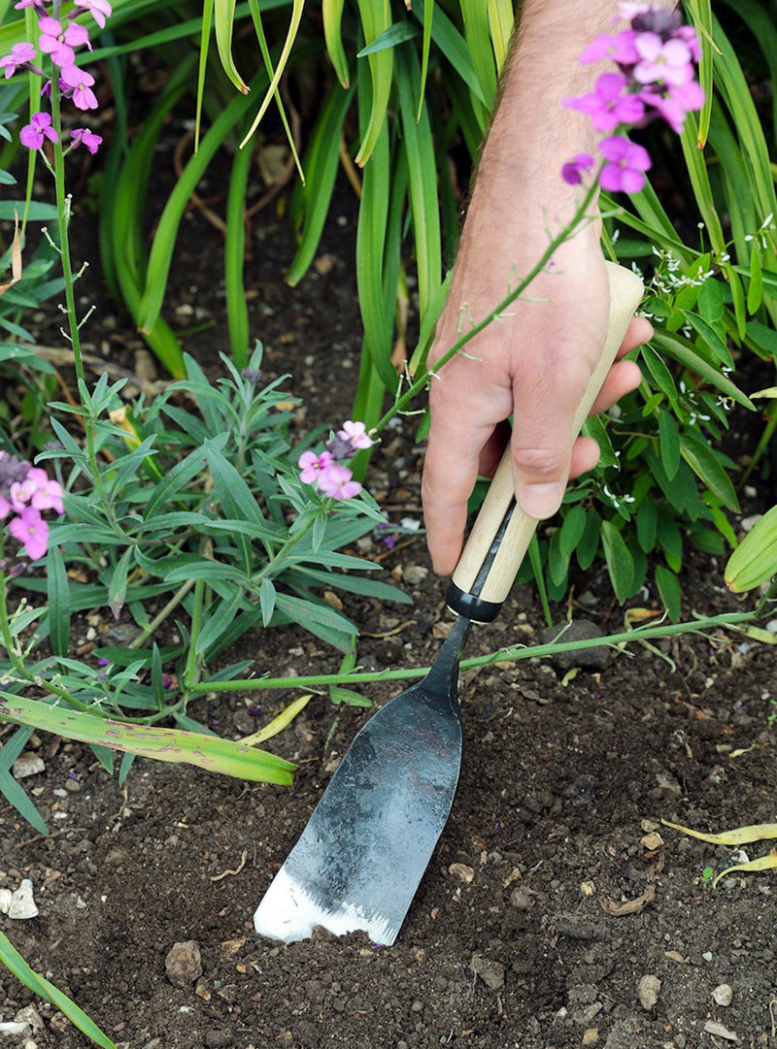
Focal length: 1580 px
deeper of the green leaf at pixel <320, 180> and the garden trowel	the green leaf
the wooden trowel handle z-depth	62.7cm
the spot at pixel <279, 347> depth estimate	89.8cm
